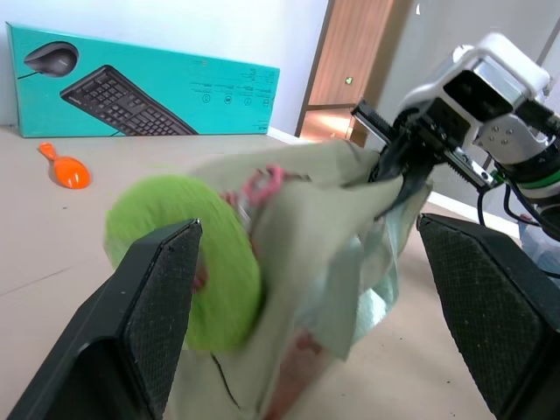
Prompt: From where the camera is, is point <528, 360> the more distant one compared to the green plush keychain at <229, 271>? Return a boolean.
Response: False

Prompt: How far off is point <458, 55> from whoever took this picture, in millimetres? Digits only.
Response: 223

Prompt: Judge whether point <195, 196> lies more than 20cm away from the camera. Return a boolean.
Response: False

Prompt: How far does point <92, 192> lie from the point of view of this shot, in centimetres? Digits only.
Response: 43

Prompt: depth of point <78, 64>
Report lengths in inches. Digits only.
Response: 21

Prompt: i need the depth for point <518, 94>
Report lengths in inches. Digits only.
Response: 8

